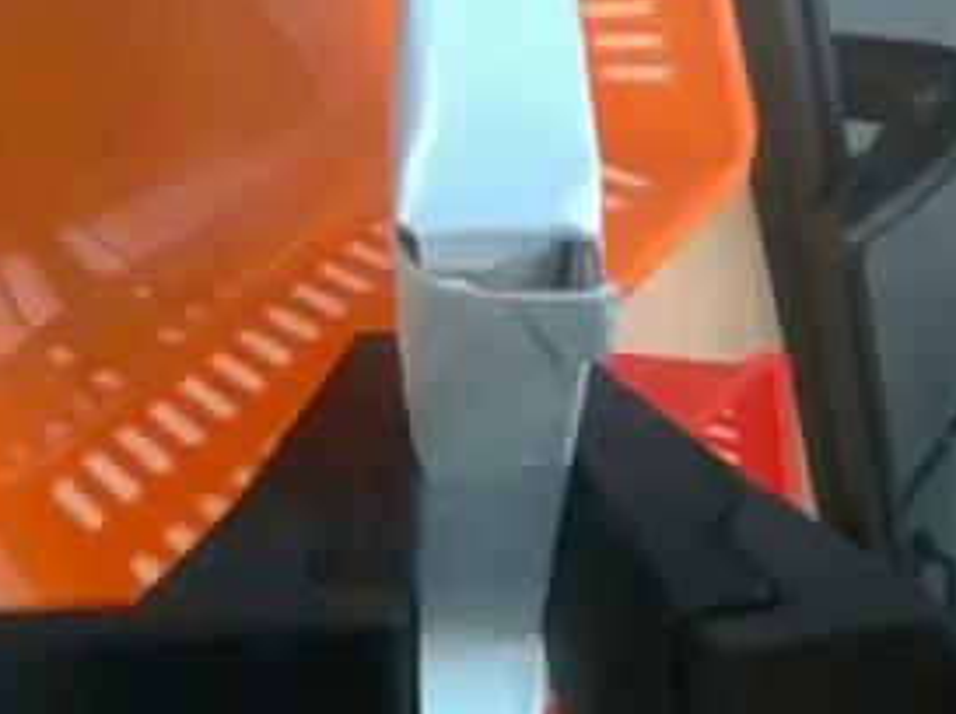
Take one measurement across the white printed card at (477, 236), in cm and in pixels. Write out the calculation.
Actual size ≈ 1.2 cm
Opposite edges: (397, 236), (604, 236)
Apparent size = 604 − 397 = 207 px
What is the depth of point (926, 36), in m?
2.127
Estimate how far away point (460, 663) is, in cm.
8.2
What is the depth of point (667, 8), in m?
0.211
